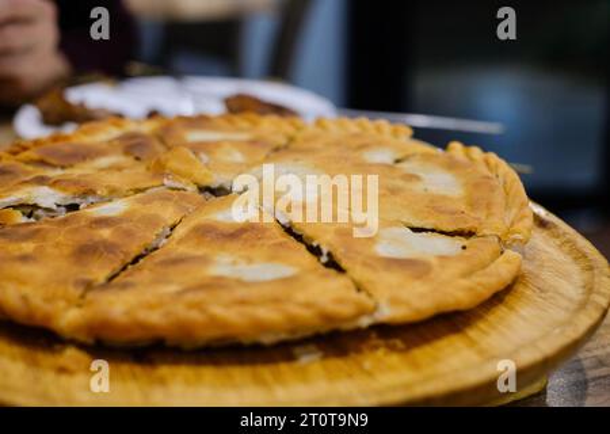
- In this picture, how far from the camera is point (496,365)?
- 47cm
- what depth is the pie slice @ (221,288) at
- 49cm
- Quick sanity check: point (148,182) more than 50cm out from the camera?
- yep
